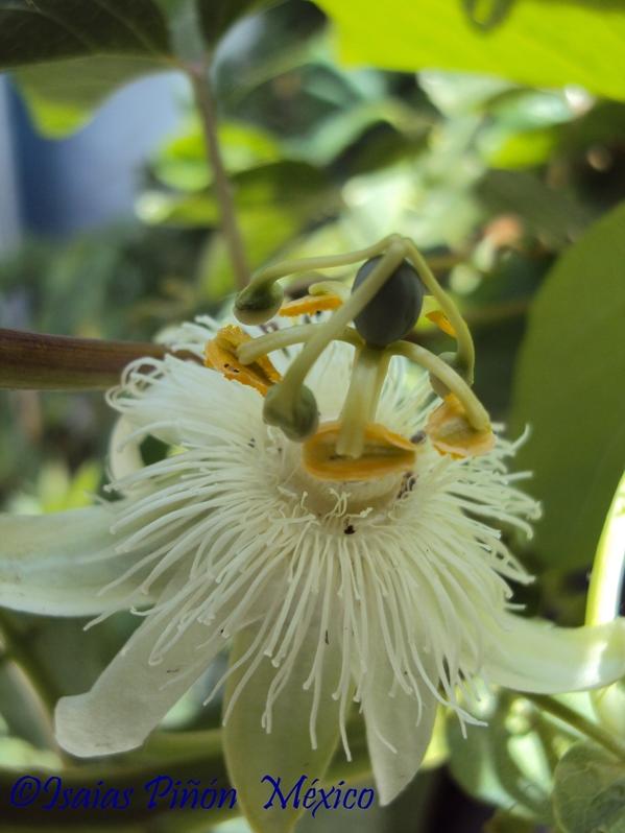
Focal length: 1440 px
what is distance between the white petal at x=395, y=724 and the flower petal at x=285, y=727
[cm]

0.8 centimeters

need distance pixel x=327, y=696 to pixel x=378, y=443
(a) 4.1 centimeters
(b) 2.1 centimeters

b

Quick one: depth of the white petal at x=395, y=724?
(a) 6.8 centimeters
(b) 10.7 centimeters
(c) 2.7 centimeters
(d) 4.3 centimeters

b

